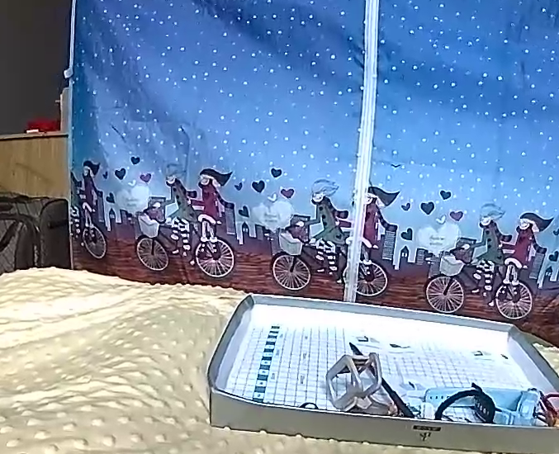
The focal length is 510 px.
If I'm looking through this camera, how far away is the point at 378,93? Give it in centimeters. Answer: 112.6 centimeters
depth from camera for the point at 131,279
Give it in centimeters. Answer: 132.9 centimeters
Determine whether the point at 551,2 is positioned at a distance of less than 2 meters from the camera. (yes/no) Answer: yes
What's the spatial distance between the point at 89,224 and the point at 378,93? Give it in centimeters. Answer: 81.6 centimeters
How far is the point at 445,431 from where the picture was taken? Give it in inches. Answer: 15.0 inches
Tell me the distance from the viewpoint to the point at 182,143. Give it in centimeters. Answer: 122.0 centimeters
